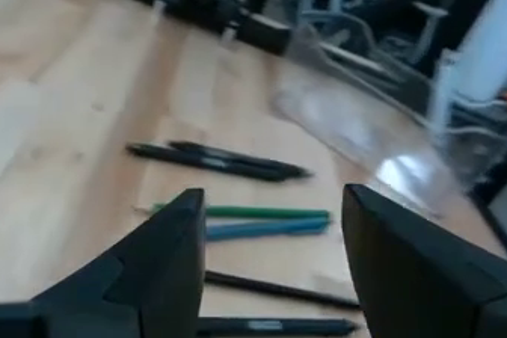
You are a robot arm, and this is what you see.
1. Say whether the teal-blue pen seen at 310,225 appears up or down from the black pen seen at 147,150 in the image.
Down
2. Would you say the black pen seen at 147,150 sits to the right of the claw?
No
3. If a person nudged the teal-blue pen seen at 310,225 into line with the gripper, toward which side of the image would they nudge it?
Left
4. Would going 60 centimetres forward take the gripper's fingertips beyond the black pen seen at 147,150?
Yes
